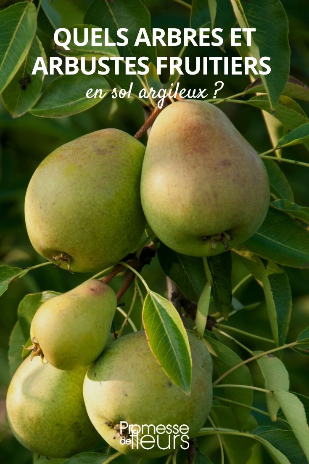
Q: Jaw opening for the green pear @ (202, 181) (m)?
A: My estimate is 0.070 m.
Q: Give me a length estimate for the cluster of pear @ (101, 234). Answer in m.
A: It's 0.217 m long.
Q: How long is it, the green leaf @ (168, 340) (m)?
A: around 0.060 m
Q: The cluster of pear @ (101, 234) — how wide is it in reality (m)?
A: Just about 0.124 m.
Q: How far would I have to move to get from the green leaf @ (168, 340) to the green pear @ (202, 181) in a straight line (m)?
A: Best guess: 0.090 m.
